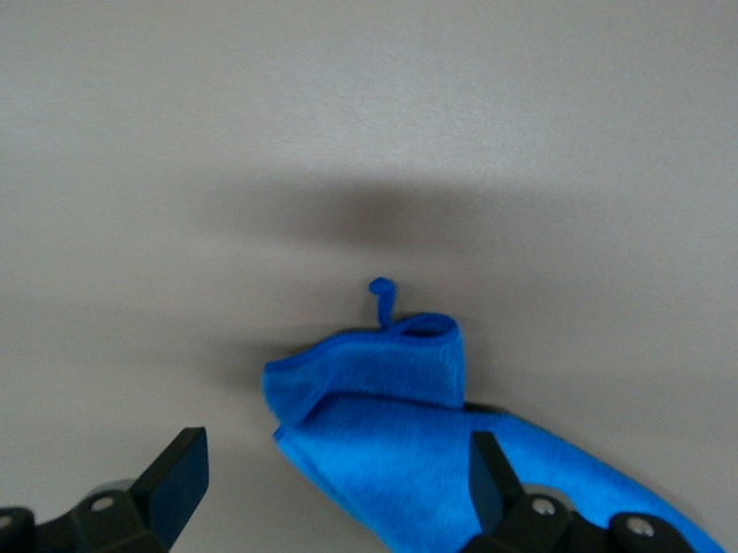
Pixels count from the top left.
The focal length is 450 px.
Tell me how far into the scene the towel at (392, 380) sits, measured from the camera. No need to be exact.
228 mm
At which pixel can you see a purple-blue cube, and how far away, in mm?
Not in view
What's the 3D distance the spot at (294, 241) to the spot at (603, 468)? No need to be exact.
204 mm
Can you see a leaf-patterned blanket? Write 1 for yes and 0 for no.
0
